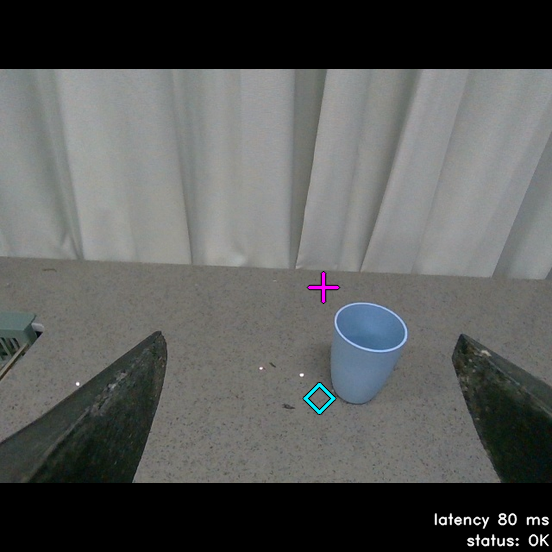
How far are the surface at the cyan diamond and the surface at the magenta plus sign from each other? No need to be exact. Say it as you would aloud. twenty-four centimetres
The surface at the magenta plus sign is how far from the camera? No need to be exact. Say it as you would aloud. sixty-one centimetres
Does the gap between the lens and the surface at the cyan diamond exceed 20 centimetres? yes
